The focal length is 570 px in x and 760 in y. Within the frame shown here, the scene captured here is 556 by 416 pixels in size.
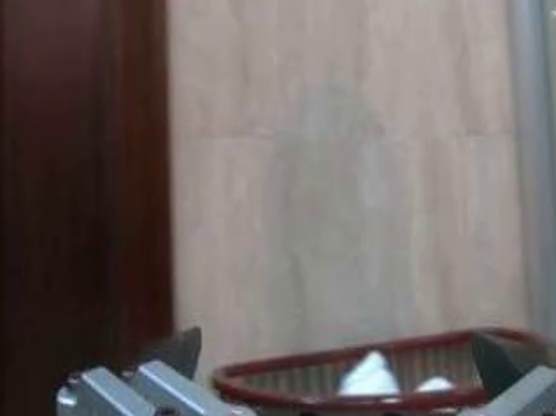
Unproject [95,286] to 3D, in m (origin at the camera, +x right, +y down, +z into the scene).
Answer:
(-0.207, 0.066, 0.670)

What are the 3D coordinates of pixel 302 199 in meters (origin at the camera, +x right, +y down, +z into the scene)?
(0.029, -0.008, 0.687)

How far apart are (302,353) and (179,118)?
0.246 m

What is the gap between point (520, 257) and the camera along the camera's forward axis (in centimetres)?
77.4

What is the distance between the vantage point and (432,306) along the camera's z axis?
2.396ft

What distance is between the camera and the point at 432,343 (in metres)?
0.718

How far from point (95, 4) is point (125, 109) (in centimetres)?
10.6

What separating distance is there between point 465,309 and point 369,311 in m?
0.140

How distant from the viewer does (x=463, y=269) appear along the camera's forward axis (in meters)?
0.747

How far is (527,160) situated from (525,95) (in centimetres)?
6.7

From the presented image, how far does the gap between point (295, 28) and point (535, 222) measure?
0.381 m

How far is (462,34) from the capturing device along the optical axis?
759 mm

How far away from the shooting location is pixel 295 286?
680 mm

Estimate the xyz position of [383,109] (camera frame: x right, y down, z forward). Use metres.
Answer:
(0.133, -0.094, 0.721)

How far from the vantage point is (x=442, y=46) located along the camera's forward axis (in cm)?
75.0

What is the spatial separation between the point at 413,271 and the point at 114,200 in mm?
367

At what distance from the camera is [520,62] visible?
0.768 metres

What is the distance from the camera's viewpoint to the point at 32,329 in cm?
66.4
